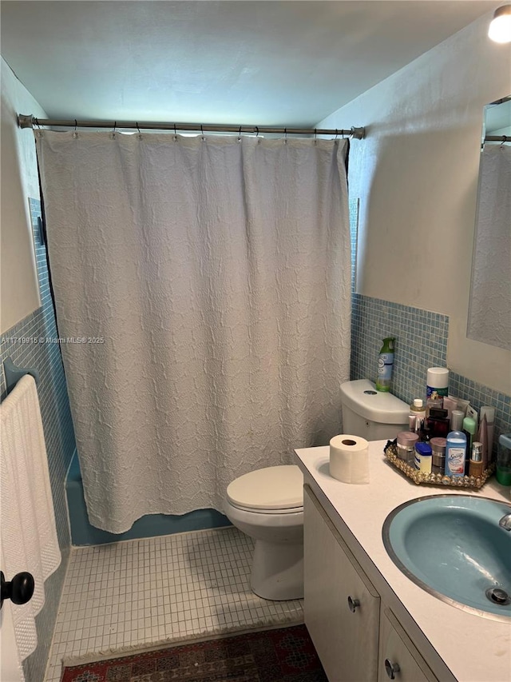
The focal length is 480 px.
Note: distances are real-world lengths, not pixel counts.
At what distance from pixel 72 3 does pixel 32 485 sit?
1.29m

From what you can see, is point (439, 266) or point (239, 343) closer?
point (439, 266)

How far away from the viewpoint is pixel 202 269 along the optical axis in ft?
7.21

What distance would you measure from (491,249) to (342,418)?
4.18ft

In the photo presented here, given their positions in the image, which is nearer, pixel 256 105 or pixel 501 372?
pixel 501 372

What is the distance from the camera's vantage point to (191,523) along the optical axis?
249cm

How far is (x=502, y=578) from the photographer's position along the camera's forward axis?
1129mm

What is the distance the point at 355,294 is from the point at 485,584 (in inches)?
60.2

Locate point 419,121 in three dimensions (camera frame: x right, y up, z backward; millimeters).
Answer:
(606, 810, -1775)

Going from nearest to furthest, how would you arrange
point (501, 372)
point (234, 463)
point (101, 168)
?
1. point (501, 372)
2. point (101, 168)
3. point (234, 463)

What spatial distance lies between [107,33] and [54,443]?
159 cm

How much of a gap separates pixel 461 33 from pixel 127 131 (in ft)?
5.76

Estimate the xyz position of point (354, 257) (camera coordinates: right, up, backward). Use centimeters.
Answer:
(49, 41, -239)

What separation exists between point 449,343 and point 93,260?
4.82 ft

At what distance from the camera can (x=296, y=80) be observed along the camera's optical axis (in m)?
1.91

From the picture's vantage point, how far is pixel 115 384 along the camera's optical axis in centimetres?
216

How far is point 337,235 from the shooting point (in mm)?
2299

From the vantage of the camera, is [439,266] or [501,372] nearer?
[501,372]

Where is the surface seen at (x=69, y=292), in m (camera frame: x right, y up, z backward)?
(-0.80, 0.21, -2.07)

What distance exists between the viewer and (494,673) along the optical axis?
0.79 meters

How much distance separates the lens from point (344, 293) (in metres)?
2.33

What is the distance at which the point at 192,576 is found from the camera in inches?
85.7

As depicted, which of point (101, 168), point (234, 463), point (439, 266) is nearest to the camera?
point (439, 266)
